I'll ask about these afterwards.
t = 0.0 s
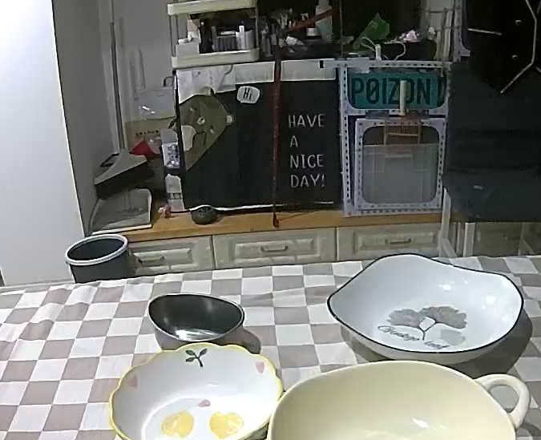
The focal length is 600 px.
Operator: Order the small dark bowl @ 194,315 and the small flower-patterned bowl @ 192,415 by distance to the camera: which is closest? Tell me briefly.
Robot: It's the small flower-patterned bowl.
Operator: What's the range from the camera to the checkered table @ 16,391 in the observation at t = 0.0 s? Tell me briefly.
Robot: About 0.58 m.
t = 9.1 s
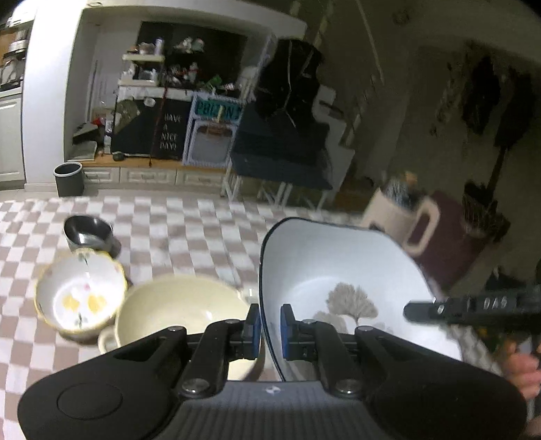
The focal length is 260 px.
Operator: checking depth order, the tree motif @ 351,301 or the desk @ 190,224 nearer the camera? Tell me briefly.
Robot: The tree motif, by the look of it.
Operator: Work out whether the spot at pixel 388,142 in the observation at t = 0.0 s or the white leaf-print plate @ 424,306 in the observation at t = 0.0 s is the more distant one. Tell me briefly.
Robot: The spot at pixel 388,142 in the observation at t = 0.0 s.
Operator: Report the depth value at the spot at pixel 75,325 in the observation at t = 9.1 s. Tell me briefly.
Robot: Roughly 0.26 m.
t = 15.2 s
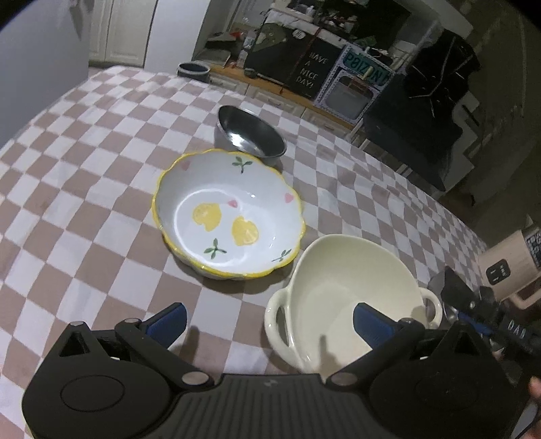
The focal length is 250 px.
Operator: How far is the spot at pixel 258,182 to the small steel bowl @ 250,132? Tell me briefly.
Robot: Just about 0.11 m.
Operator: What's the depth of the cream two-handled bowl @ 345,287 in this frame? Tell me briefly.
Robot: It's roughly 0.28 m from the lens.
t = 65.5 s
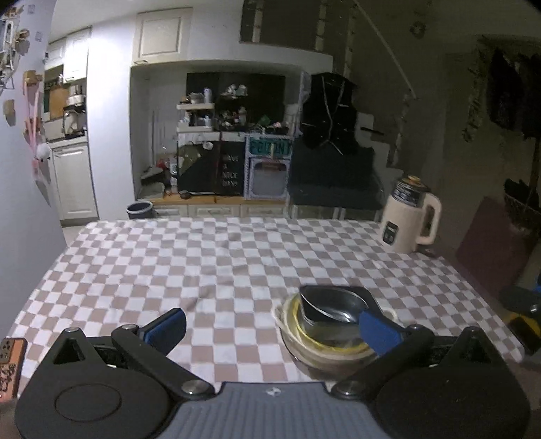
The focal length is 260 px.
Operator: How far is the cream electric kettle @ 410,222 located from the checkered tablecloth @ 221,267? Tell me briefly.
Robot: About 0.56 m apart.
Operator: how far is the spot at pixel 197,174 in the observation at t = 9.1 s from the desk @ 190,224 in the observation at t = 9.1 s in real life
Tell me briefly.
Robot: That's roughly 1.64 m.
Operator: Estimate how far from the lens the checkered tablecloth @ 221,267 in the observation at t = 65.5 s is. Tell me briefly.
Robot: Depth: 0.62 m.
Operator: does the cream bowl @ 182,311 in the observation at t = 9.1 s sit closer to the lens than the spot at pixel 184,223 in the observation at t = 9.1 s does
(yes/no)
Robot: yes
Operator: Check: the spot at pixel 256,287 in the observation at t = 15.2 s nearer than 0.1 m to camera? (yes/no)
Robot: no
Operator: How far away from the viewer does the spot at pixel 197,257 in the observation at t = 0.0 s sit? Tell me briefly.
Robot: I'd say 2.35 m.
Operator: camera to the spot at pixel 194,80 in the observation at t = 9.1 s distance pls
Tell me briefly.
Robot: Looks like 1.79 m.
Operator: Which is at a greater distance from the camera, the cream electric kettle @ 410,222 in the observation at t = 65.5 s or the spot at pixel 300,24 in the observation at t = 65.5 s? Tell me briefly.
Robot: The spot at pixel 300,24 in the observation at t = 65.5 s lies farther out.
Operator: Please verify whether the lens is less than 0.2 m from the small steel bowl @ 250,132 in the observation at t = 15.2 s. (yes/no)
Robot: no
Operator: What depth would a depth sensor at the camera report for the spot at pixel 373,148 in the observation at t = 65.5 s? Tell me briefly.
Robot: Roughly 2.30 m.
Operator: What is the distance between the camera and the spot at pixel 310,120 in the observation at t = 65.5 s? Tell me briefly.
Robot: I'd estimate 2.11 m.
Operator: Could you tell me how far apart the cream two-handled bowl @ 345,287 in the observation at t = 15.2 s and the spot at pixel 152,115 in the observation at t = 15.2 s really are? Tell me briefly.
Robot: Approximately 0.37 m.
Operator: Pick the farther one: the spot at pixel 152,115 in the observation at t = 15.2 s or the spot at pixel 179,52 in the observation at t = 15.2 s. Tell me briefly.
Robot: The more distant is the spot at pixel 179,52 in the observation at t = 15.2 s.
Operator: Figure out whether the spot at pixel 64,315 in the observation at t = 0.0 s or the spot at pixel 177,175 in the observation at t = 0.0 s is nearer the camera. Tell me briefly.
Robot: Going with the spot at pixel 64,315 in the observation at t = 0.0 s.
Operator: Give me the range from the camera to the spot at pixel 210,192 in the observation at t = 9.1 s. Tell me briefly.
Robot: Its depth is about 2.20 m.
